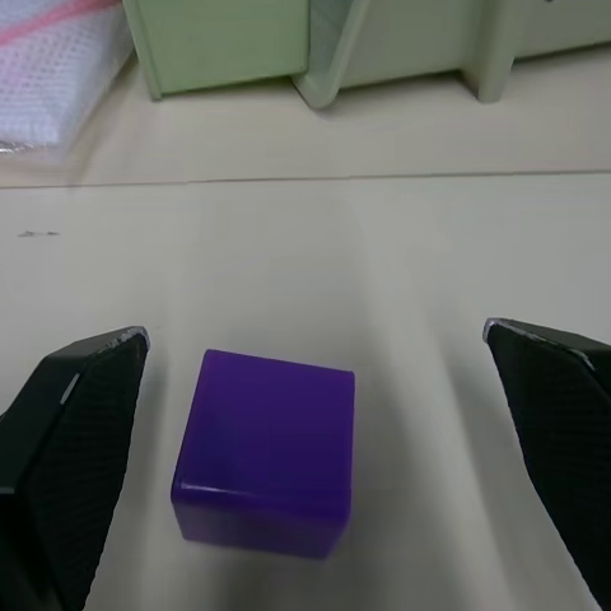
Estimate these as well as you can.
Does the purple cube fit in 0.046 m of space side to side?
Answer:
Yes.
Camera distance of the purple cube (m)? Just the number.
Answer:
0.087
